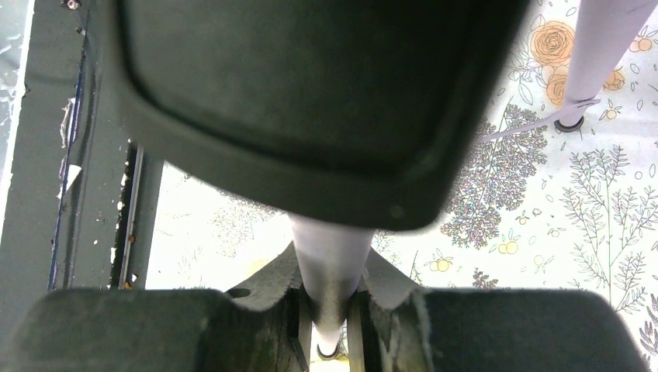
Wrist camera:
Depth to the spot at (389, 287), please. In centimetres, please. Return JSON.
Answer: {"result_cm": 7.9}
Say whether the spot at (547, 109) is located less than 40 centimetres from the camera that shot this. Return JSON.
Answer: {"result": true}
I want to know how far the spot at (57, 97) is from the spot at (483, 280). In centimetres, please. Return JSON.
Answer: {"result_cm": 43.8}
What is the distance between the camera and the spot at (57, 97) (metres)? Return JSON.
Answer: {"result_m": 0.328}
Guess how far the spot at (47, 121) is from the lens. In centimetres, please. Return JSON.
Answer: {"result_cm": 32.8}
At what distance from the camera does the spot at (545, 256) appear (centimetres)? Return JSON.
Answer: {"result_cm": 28.3}
